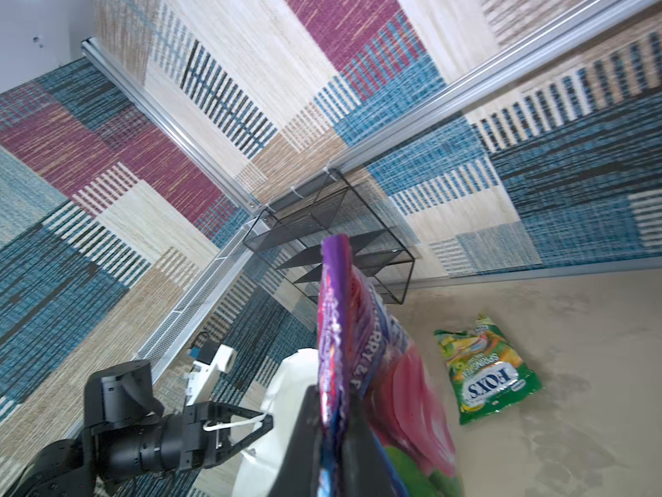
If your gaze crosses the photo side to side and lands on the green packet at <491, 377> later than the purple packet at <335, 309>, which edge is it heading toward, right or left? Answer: right
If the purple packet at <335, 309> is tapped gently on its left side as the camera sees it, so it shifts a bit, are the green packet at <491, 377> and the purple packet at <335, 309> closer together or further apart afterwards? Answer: closer together
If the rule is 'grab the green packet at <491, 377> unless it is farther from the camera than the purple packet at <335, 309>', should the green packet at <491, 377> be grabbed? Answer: no
